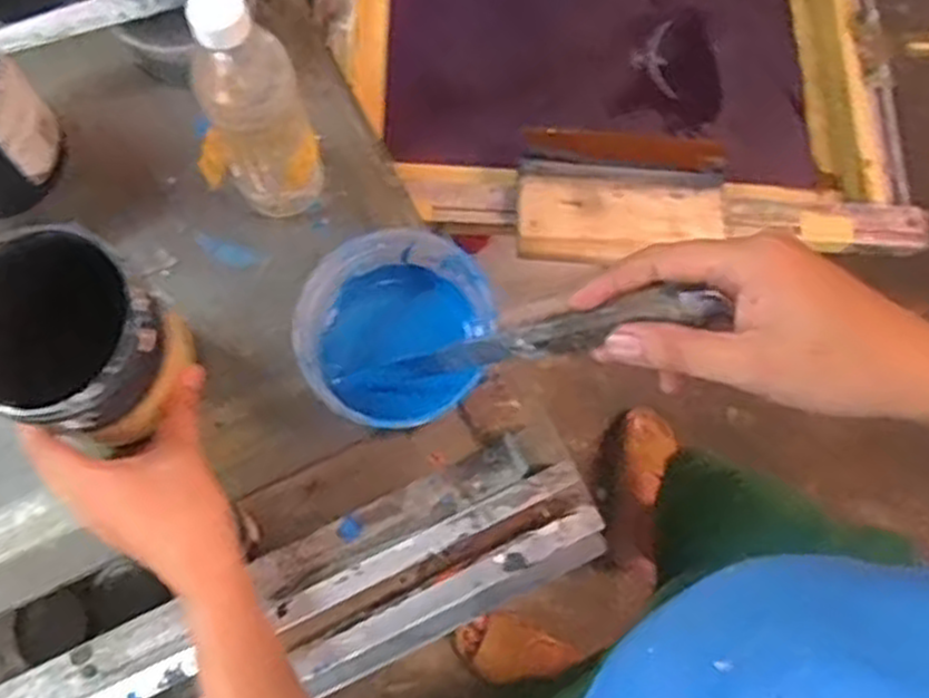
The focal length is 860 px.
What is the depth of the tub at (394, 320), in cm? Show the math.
Edges: (291, 323), (498, 323)
True span ~ 14.0 cm
Span in the image = 498 - 291 = 207 px
Distance from the camera = focal length * true span / span in the image = 860 * 14.0 / 207 = 58.2 cm
